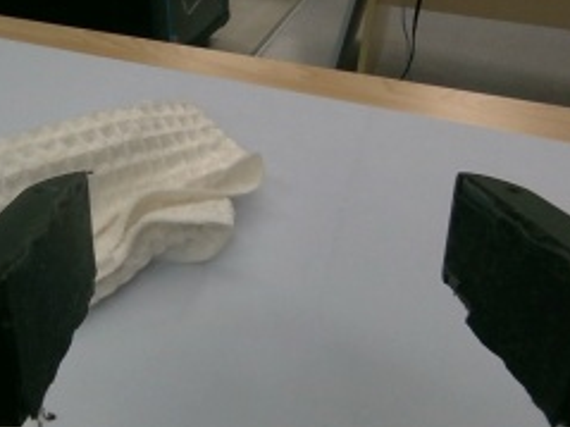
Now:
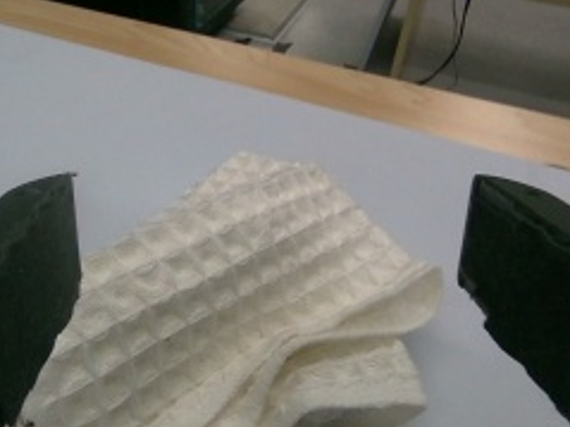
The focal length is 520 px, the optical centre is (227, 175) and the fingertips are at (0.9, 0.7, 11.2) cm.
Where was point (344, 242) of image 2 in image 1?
[201, 146]
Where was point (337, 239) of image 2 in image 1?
[195, 143]
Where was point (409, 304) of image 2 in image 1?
[237, 178]
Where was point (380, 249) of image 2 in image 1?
[228, 151]
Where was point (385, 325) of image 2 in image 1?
[218, 190]
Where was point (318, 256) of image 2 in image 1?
[178, 153]
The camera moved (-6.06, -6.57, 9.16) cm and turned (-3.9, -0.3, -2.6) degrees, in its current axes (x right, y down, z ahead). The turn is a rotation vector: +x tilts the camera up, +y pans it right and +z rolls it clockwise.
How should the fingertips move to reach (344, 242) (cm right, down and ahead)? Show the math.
Same point in image 1: (201, 146)
Lens distortion: small
Without the rotation = (201, 146) rotated by (3.9, 0.3, 2.6) degrees = (206, 109)
Parallax in x = 206 − 344 = -138 px
Pixels from centre = 206 − 227 = -21 px
Depth = (focal length × move right − pixels from centre × move ahead) / parallax = (520 × (-6.06) − (-21) × 9.16) / (-138) = (-3151.2 − (-192.36)) / (-138) = -2958.84 / (-138) = 21.4 cm
Right of the camera = (x − centre x) × depth / focal length = (344 − 227) × 21.4 / 520 = 4.8 cm
Down from the camera = (y − centre y) × depth / focal length = (242 − 175) × 21.4 / 520 = 2.8 cm
Offset = (right, down, depth) − fingertips = (4.8, 2.8, 21.4) − (0.9, 0.7, 11.2) = (3.9, 2.1, 10.2) cm
Would the fingertips close on that exact spot? no
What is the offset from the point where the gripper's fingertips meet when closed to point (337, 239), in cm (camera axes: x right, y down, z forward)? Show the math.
Same point in image 1: (195, 143)
Lens distortion: small
Without the rotation = (195, 143) rotated by (3.9, 0.3, 2.6) degrees = (200, 106)
Parallax in x = 200 − 337 = -137 px
Pixels from centre = 200 − 227 = -27 px
Depth = (focal length × move right − pixels from centre × move ahead) / parallax = (520 × (-6.06) − (-27) × 9.16) / (-137) = (-3151.2 − (-247.32)) / (-137) = -2903.88 / (-137) = 21.2 cm
Right of the camera = (x − centre x) × depth / focal length = (337 − 227) × 21.2 / 520 = 4.5 cm
Down from the camera = (y − centre y) × depth / focal length = (239 − 175) × 21.2 / 520 = 2.6 cm
Offset = (right, down, depth) − fingertips = (4.5, 2.6, 21.2) − (0.9, 0.7, 11.2) = (3.6, 1.9, 10.0) cm
Would the fingertips close on that exact spot? no
